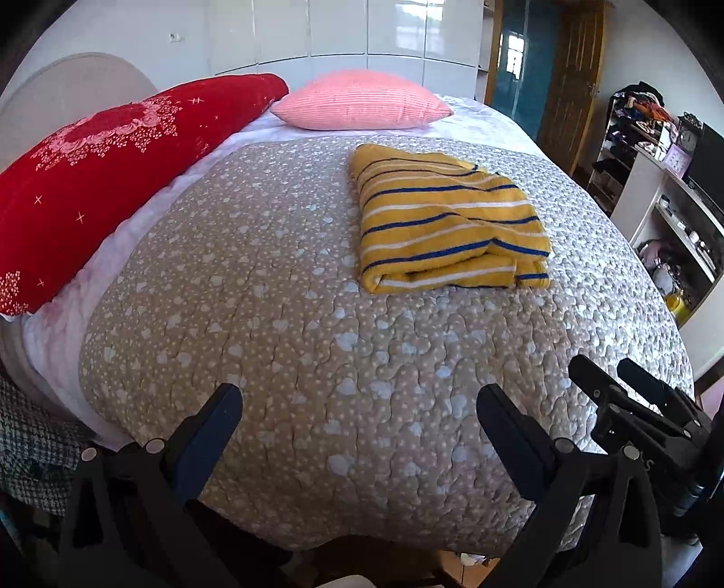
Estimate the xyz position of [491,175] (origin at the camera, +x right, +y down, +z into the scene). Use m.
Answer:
(0.146, -0.145, 0.264)

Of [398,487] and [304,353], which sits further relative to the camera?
[304,353]

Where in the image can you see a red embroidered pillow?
[104,180]

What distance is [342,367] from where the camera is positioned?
203 millimetres

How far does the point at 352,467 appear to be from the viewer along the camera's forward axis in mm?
165

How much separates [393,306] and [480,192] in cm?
15.1

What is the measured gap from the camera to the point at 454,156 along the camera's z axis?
1.595 feet

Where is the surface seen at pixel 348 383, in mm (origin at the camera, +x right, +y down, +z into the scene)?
(-9, 56, 195)

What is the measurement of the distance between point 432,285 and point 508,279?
8.3cm

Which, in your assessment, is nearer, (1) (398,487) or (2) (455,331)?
(1) (398,487)

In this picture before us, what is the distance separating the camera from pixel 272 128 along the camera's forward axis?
2.053 feet

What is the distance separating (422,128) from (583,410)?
714mm

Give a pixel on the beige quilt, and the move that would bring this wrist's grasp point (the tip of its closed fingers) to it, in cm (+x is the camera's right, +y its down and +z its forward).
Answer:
[294, 326], offset (-5.4, -1.7, 9.6)

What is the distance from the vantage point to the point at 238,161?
1.562 ft

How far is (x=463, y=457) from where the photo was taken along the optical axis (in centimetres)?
16.6

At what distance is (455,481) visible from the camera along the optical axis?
15.6 centimetres

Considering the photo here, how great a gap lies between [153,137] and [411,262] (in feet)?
1.780

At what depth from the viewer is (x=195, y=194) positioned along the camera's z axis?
0.392 m

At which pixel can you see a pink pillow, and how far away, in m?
[362, 102], 0.503 m

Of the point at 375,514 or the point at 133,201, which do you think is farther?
the point at 133,201
